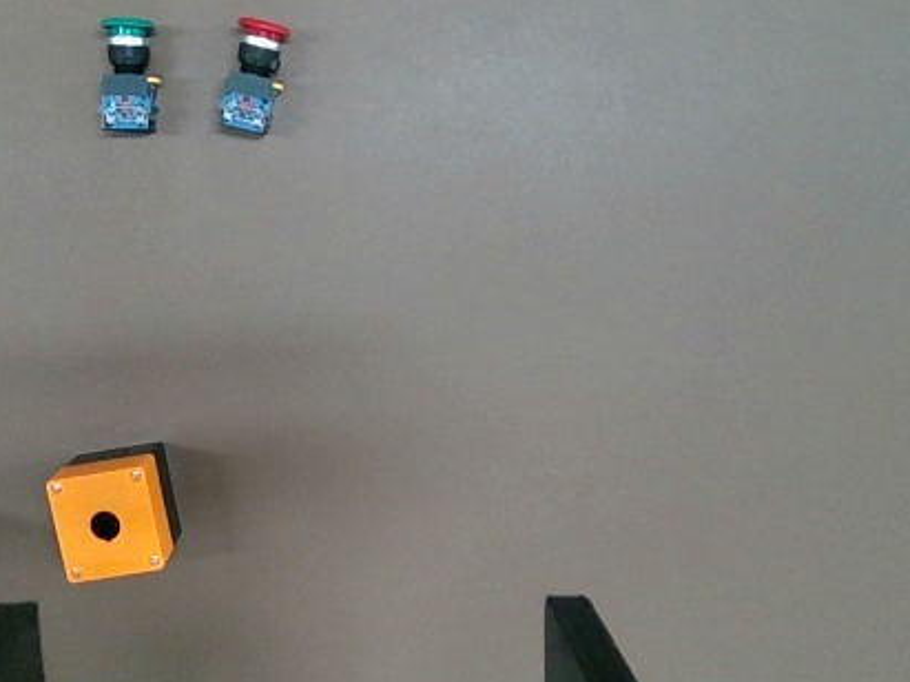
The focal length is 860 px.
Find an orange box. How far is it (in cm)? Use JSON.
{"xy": [111, 499], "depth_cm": 61.2}
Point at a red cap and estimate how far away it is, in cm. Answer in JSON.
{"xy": [260, 27], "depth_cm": 60.4}
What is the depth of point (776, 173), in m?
0.637
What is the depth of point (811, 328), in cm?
65.2
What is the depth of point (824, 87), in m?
0.628
